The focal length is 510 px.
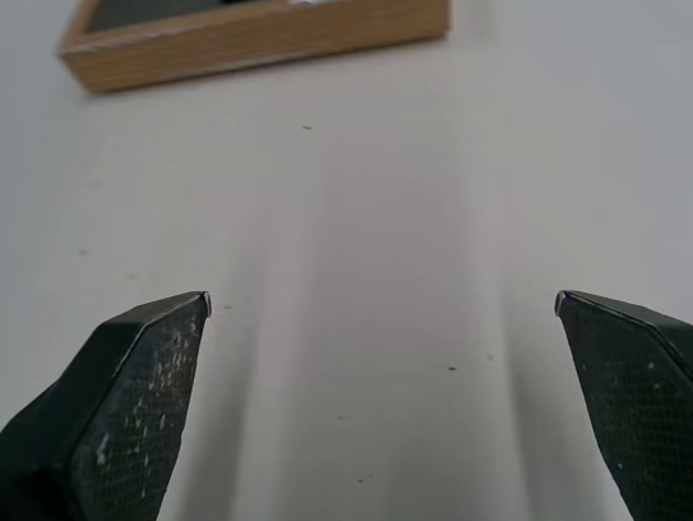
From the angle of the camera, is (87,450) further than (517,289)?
No

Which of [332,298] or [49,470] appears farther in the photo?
[332,298]

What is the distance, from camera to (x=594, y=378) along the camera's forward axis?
0.088m

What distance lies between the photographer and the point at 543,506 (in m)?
0.105

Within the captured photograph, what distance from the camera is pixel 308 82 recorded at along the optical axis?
0.193 metres

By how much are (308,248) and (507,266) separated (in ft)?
0.190

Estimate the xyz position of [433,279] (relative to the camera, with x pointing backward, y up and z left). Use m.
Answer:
(-0.140, -0.005, -0.024)

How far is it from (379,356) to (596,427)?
0.185ft

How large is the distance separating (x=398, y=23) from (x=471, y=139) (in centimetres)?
5.5

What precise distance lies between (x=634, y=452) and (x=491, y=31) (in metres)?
0.161

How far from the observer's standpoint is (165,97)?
8.15 inches

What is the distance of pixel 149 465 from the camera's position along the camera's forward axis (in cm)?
7.2

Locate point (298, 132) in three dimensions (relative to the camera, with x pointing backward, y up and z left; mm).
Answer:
(-181, 46, 17)

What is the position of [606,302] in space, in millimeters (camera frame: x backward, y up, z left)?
(-89, -7, -47)

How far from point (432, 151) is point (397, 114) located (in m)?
0.022

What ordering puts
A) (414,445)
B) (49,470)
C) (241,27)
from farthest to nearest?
(241,27) → (414,445) → (49,470)

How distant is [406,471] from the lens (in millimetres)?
114

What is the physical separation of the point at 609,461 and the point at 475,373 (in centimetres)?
4.3

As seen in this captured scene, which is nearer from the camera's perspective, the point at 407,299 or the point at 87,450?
the point at 87,450

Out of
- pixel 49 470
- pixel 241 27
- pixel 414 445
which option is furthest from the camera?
pixel 241 27

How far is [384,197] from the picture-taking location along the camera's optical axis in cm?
15.7

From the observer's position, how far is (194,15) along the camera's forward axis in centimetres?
19.1

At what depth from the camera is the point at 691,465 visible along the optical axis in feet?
0.208
